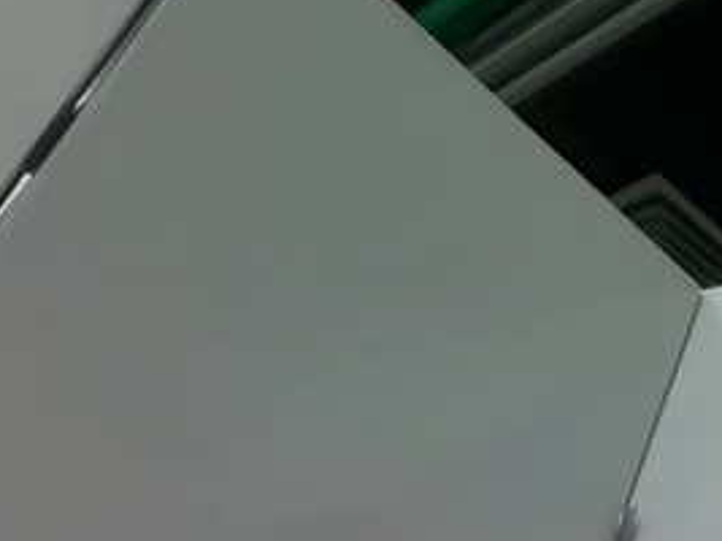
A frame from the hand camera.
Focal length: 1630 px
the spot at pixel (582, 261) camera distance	38.3 inches
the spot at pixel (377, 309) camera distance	34.1 inches
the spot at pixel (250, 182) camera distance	32.7 inches
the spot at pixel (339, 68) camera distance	34.7 inches
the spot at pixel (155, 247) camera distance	31.1 inches
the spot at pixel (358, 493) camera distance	32.8 inches
